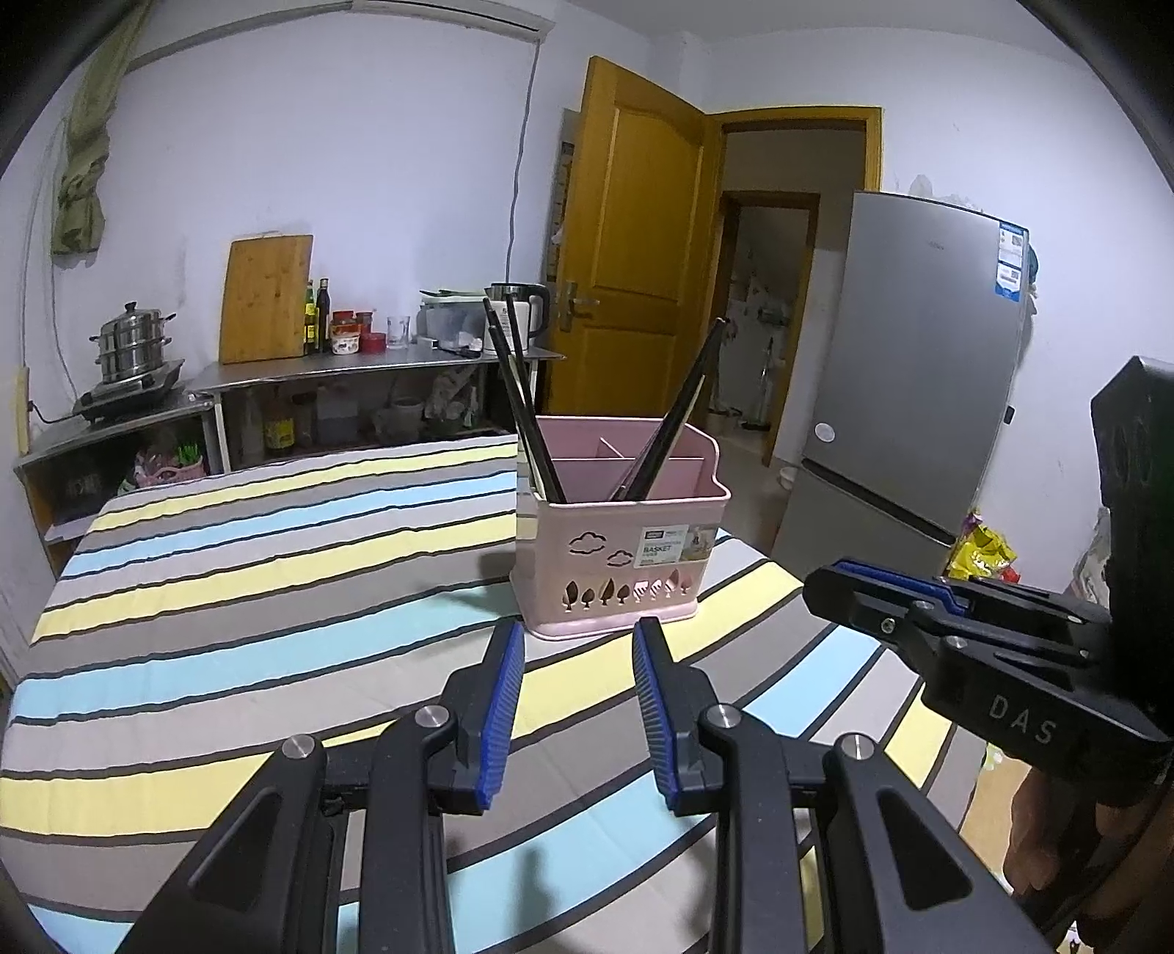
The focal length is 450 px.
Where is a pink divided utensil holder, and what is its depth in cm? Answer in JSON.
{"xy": [593, 568], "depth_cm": 31.1}
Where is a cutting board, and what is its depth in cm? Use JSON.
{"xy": [263, 316], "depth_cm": 112.2}
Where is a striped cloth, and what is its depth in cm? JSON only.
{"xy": [218, 617], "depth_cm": 27.0}
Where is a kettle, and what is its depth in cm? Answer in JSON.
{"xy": [523, 289], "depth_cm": 129.0}
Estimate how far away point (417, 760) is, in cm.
6.4
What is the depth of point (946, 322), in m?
0.699
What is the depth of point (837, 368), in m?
0.971
